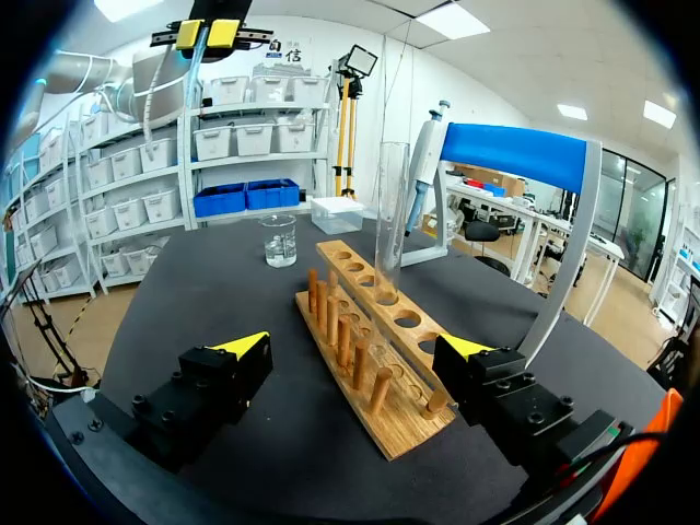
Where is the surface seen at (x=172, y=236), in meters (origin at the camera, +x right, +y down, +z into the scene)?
(-0.537, -0.055, 0.521)

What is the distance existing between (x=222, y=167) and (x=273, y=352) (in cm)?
221.2

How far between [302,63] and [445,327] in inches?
101.13

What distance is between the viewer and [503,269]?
1288 millimetres

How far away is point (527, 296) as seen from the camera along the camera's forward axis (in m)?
0.333

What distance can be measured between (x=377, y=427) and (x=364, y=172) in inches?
103.90

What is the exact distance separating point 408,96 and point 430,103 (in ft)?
1.276

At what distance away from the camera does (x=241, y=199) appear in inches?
59.88

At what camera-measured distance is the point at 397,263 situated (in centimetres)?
17.2

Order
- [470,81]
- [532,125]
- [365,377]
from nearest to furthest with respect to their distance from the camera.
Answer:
[365,377] < [470,81] < [532,125]

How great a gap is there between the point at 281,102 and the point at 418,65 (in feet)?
6.979

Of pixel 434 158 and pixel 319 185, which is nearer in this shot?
pixel 434 158

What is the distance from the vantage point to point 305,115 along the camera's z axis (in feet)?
4.611

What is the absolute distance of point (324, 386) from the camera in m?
0.196

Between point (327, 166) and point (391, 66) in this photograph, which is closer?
point (327, 166)

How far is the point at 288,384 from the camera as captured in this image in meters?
0.194

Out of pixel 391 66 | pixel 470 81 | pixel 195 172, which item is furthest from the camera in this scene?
pixel 470 81

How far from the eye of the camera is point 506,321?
28.1 cm

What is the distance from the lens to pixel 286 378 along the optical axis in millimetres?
200

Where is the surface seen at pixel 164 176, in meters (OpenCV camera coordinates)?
(-1.765, -0.733, 1.501)

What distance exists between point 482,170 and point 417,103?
1.317 meters

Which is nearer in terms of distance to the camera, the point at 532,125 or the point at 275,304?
the point at 275,304

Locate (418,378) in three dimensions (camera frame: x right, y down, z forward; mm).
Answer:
(60, 117, 191)
